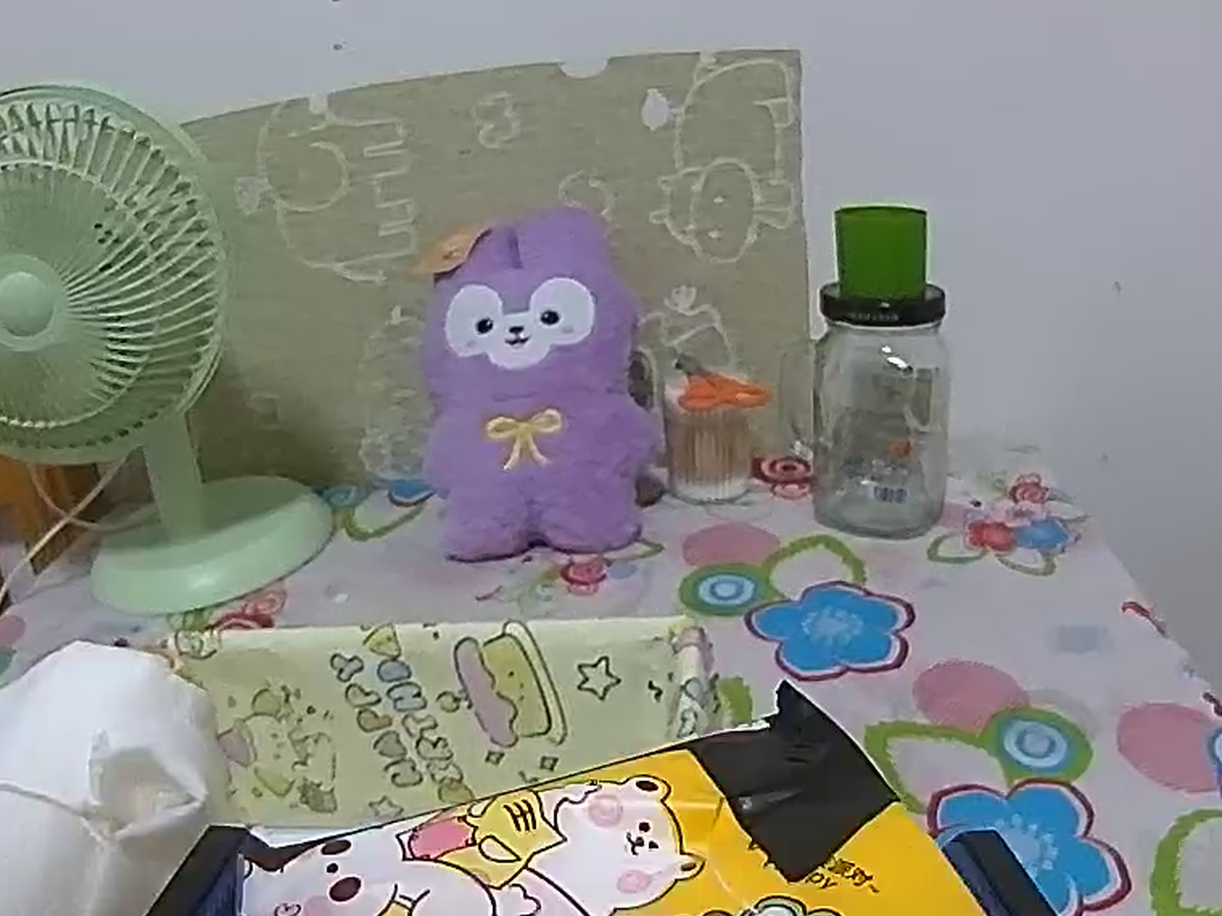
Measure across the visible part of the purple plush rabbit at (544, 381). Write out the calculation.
Actual span ≈ 12.2 cm
Edges: (426, 389), (627, 376)
Apparent span = sqrt((627 - 426)^2 + (389 - 376)^2) = 201 px
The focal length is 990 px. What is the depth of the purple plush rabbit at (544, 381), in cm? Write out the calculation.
Depth = focal length * actual span / apparent span = 990 * 12.2 / 201 = 60.1 cm
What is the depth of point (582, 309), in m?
0.58
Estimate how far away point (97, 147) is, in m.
0.42
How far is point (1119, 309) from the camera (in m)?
0.63
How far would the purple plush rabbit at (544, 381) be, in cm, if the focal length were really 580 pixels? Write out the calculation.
Depth = focal length * actual span / apparent span = 580 * 12.2 / 201 = 35.2 cm
